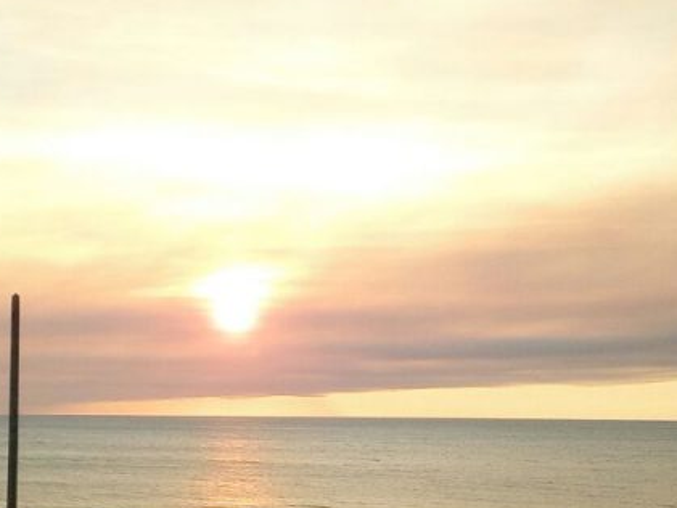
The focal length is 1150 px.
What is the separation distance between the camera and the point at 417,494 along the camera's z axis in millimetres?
64642

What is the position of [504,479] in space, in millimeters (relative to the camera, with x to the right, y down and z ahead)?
(11105, 15355, 77301)

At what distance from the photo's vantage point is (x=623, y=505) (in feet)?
192

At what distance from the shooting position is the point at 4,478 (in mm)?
70464

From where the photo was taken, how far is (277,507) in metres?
55.3

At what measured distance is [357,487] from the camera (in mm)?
68953

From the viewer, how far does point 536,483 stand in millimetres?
75120

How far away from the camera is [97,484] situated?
219 ft

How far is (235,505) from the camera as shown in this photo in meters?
55.9

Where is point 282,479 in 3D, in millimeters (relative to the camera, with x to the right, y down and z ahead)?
(-3728, 14942, 74404)

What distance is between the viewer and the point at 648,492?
66515 millimetres
